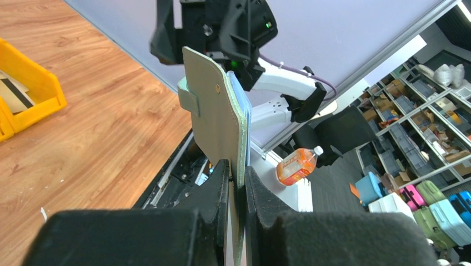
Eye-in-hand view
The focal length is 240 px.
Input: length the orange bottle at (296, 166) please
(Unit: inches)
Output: 8 inches
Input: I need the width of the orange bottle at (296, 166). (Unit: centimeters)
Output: 10 centimeters
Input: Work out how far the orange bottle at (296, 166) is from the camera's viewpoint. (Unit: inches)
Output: 35 inches
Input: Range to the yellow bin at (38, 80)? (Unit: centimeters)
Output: 49 centimeters
